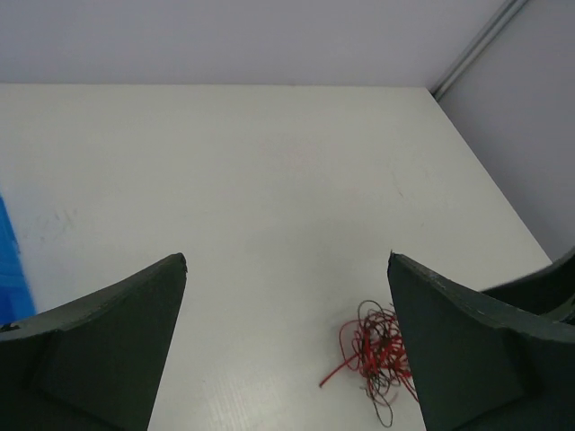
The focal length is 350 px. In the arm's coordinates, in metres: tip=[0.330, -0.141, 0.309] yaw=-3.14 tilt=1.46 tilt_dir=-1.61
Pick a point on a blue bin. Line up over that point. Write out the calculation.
Blue bin: pixel (16, 305)
Where the gripper would land: (191, 373)
Offset right in the picture ≈ -0.166 m
Offset up in the picture ≈ 0.037 m
Picture right, in the arm's axes = (cos(yaw), sin(yaw)) = (cos(-3.14), sin(-3.14)) = (-1.000, -0.002)
Picture up, in the arm's axes = (-sin(yaw), cos(yaw)) = (0.002, -1.000)
Move = offset right × picture right + offset up × picture up = -0.166 × (-1.000, -0.002) + 0.037 × (0.002, -1.000) = (0.166, -0.037) m
New position = tip + move = (0.330, -0.141) + (0.166, -0.037) = (0.496, -0.178) m
Length of the move = √(0.166² + (-0.037)²) = 0.170 m
Lined up already (within 0.02 m)? 0.170 ≥ 0.02, so no
